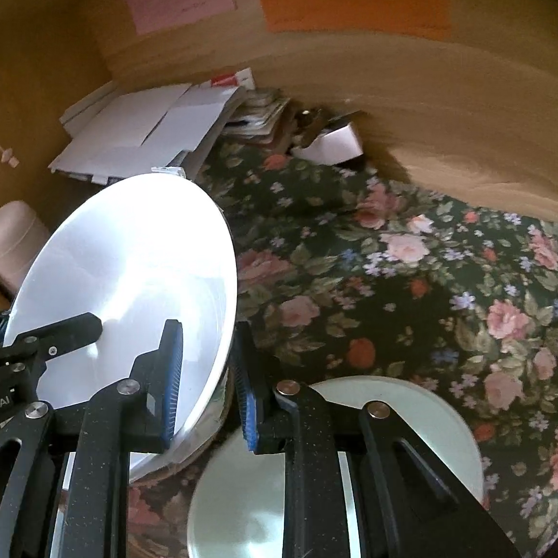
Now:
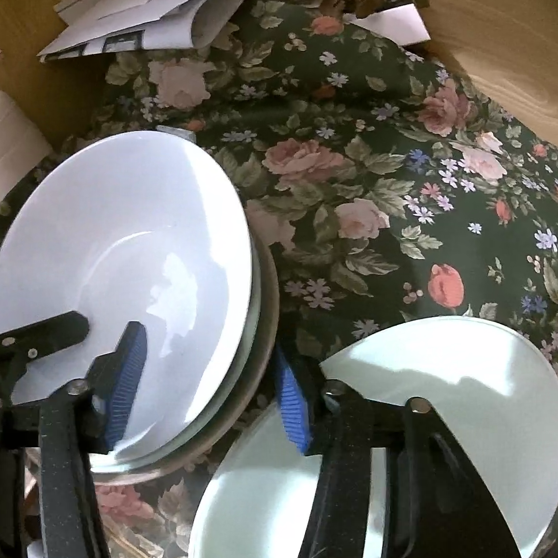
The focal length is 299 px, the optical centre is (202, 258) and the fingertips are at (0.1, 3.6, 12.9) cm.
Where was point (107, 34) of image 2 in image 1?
[109, 172]
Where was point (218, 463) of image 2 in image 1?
[198, 479]
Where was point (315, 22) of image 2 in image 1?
[267, 161]
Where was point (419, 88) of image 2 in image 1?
[351, 198]
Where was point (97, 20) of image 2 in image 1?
[100, 150]
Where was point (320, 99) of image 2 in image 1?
[274, 214]
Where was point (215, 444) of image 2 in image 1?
[199, 467]
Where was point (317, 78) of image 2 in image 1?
[269, 202]
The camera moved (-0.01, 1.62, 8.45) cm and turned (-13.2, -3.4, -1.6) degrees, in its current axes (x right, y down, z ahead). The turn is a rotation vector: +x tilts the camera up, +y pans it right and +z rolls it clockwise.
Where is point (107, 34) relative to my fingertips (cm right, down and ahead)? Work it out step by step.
Same point in image 1: (109, 172)
Lens distortion: too large to triangulate
Depth ≈ 15.2 cm
Right of the camera ≈ -6.5 cm
Down from the camera ≈ -15.0 cm
Offset = (right, down, depth) - fingertips = (-6.5, -15.0, 15.2) - (0.1, 3.6, 12.9) = (-6.6, -18.6, 2.3) cm
If I closed now, would that point be between the fingertips? no
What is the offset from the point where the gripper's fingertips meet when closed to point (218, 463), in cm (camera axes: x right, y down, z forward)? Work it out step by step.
Same point in image 1: (198, 479)
Lens distortion: too large to triangulate
Depth ≈ 11.9 cm
Right of the camera ≈ 0.7 cm
Down from the camera ≈ 9.9 cm
Offset = (right, down, depth) - fingertips = (0.7, 9.9, 11.9) - (0.1, 3.6, 12.9) = (0.6, 6.3, -1.0) cm
If I closed now, would that point be between the fingertips? no
